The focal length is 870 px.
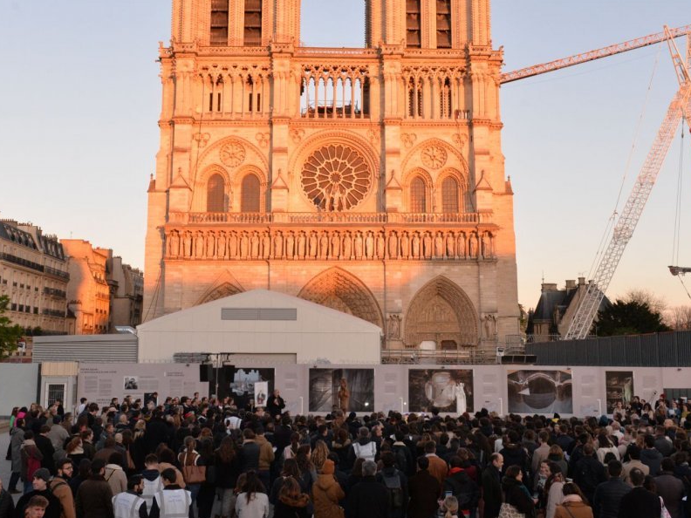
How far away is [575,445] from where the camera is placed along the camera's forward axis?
11.5 meters

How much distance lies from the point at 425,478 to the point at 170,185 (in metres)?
38.0

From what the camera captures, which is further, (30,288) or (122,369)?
(30,288)

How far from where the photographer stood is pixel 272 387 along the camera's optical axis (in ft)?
77.9

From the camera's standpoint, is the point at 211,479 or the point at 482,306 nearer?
the point at 211,479

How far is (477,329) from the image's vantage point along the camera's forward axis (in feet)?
146

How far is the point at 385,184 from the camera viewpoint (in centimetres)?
4556

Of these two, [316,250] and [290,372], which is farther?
[316,250]

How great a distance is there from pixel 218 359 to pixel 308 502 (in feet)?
53.6

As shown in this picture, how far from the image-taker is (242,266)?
146 ft

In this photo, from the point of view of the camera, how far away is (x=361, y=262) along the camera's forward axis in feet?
146

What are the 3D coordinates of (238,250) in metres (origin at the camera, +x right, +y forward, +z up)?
(-5.45, 44.49, 0.43)

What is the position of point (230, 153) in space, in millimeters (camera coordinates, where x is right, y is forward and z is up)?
(-6136, 46466, 5625)

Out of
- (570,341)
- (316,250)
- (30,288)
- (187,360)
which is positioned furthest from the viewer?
(30,288)

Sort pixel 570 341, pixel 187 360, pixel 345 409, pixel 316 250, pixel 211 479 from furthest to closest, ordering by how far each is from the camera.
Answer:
pixel 316 250 → pixel 570 341 → pixel 187 360 → pixel 345 409 → pixel 211 479

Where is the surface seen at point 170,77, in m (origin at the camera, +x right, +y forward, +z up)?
(-9.50, 46.99, 9.88)

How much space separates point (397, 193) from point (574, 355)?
44.2ft

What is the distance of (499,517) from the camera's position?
8.86 meters

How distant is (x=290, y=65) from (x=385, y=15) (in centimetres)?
594

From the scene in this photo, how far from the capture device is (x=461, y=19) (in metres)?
47.9

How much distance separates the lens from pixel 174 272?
4404 cm

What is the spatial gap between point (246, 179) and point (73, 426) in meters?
33.9

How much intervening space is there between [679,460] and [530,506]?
198 cm
